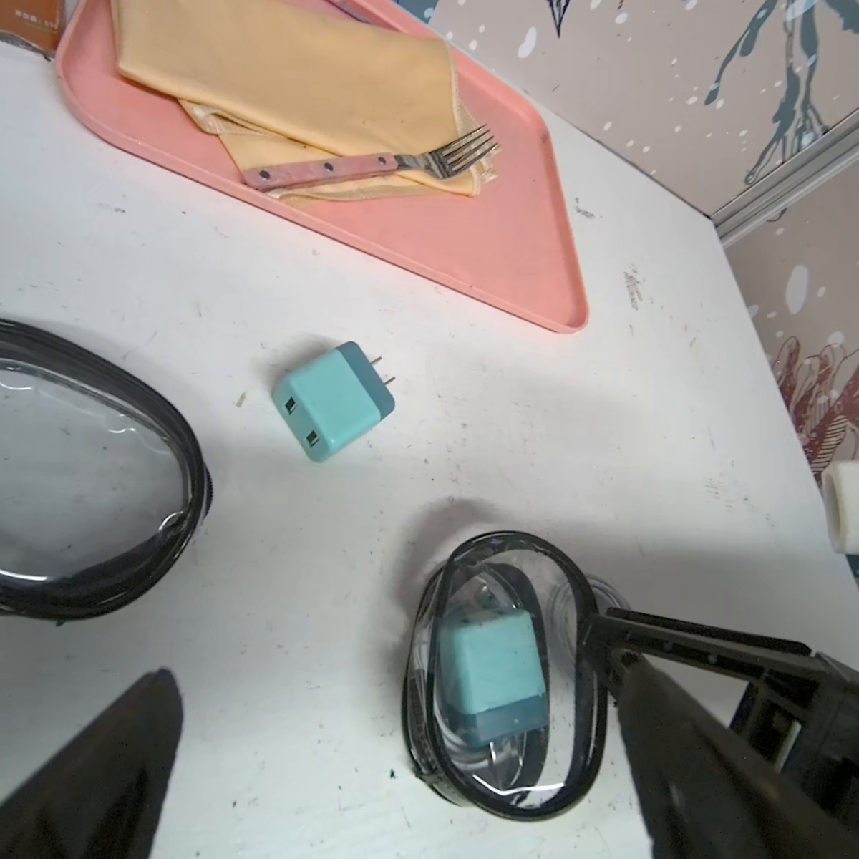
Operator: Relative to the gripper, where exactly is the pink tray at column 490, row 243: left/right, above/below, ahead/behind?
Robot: It needs 7.3 centimeters to the right, 3.2 centimeters up and 34.3 centimeters forward.
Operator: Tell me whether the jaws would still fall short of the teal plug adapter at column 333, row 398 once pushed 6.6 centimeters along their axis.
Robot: Yes.
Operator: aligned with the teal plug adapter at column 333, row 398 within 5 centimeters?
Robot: Yes.
